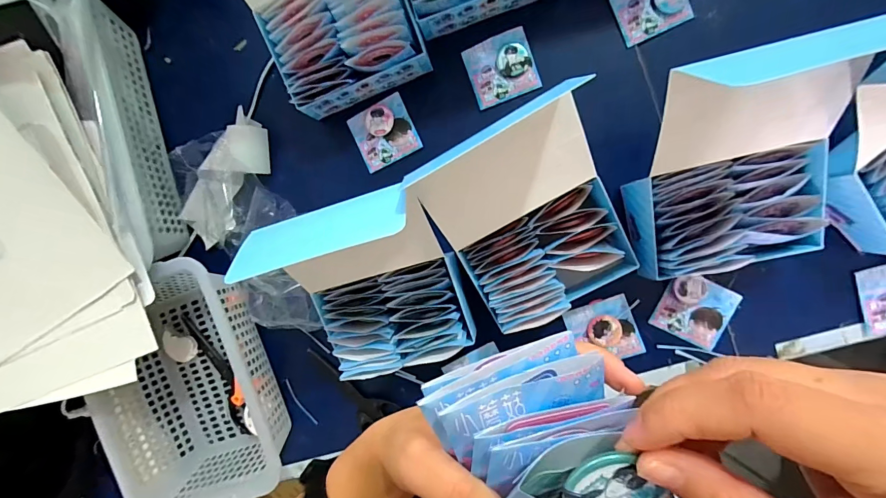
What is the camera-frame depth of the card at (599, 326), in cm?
42.1
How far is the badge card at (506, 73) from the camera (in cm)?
41.6
